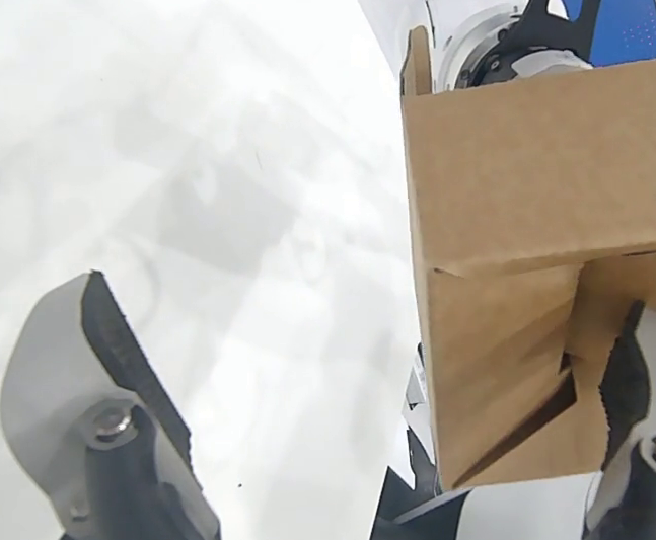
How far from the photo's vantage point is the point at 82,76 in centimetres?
31.6

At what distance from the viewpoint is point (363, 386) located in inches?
18.94

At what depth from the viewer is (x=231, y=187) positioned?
395mm

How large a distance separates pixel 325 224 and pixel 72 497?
41.6 centimetres

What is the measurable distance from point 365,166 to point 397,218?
82 millimetres

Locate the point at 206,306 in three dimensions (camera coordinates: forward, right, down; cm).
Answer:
(35.2, -8.4, 2.6)

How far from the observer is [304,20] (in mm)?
527

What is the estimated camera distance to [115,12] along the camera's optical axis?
34.3cm

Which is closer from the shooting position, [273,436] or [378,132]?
[273,436]

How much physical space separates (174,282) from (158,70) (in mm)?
153

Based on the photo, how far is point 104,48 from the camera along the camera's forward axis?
1.089ft

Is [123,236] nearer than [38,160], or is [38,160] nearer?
[38,160]

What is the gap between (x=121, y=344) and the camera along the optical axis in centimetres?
10.5

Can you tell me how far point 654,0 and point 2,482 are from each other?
3189mm

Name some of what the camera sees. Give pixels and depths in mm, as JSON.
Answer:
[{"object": "carton", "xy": [618, 202], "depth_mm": 81}, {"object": "table", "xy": [31, 49], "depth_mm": 294}]

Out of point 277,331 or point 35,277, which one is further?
point 277,331

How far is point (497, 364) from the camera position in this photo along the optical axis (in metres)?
0.097

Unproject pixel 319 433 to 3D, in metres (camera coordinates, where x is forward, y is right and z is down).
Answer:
(0.416, -0.007, 0.140)
